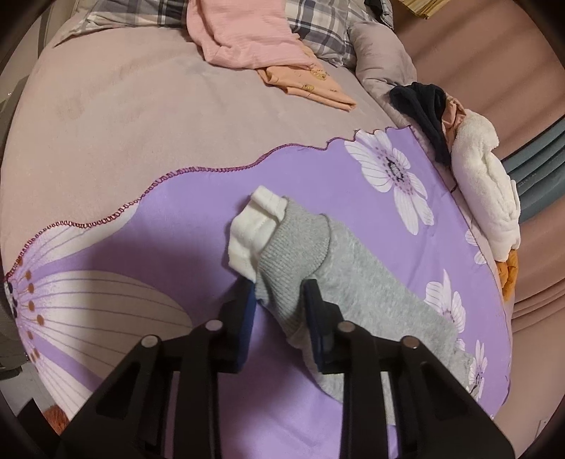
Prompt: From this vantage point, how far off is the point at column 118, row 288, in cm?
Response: I'd estimate 8 cm.

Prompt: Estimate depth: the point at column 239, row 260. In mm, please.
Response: About 116 mm from the camera.

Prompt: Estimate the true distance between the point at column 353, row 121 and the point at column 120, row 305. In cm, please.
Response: They're about 39 cm apart.

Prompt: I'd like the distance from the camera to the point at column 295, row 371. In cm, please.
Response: It's about 11 cm away.

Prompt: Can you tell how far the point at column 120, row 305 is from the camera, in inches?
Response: The camera is 3 in from the point at column 120, row 305.

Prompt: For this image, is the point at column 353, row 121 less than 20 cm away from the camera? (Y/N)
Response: N.

